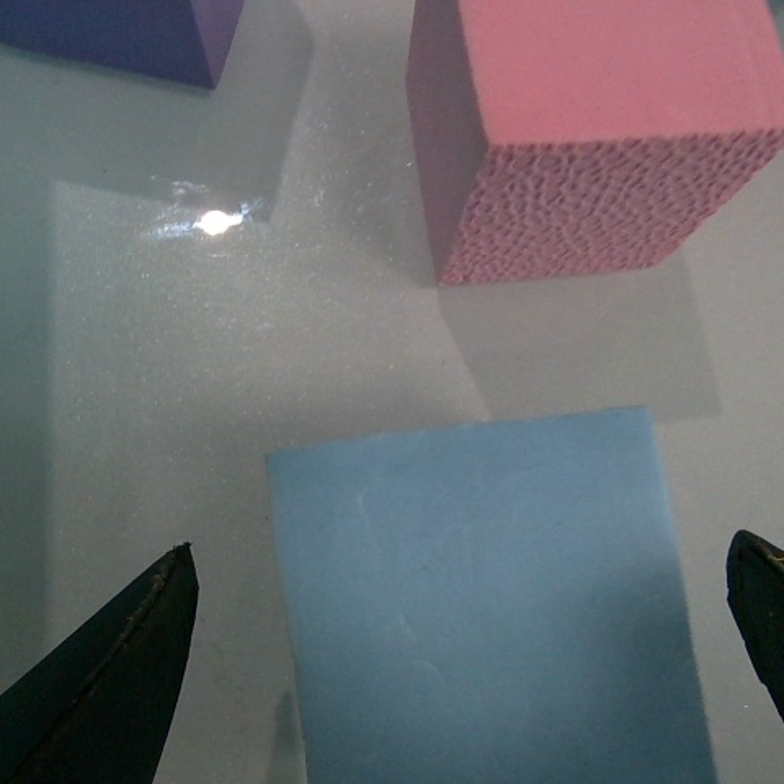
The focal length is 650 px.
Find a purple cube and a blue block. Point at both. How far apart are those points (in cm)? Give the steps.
Purple cube: pixel (165, 40), depth ≈ 16.2 cm
Blue block: pixel (481, 572), depth ≈ 9.2 cm
Offset in the image plane ≈ 13.4 cm
Depth offset = 16.2 − 9.2 = 7.0 cm
Distance = √(offset in the image plane² + depth offset²) = √(13.4² + 7.0²) = 15.1 cm
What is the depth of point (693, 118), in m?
0.115
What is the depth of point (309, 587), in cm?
9.0
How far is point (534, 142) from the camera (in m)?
0.112
